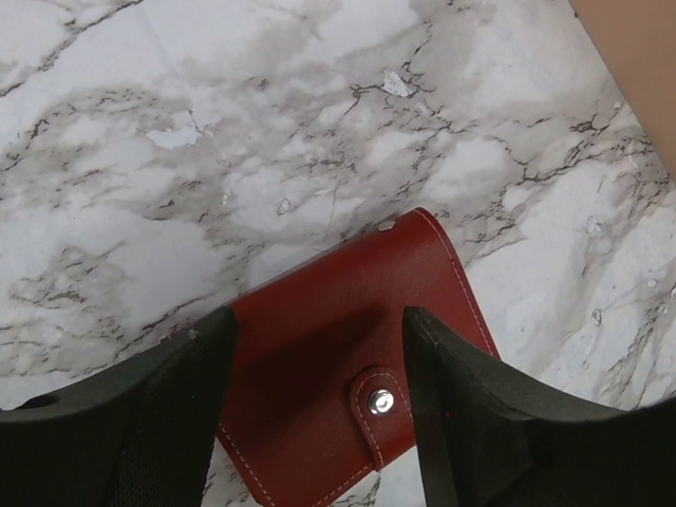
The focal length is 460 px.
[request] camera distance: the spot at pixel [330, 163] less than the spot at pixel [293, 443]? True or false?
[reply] False
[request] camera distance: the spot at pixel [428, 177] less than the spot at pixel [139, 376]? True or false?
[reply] False
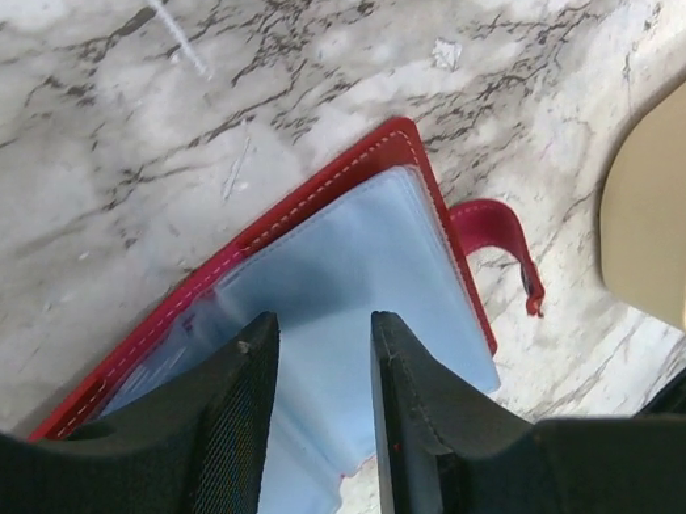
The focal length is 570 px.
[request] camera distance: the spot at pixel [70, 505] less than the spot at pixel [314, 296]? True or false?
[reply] True
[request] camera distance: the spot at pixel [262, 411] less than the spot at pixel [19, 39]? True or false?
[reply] False
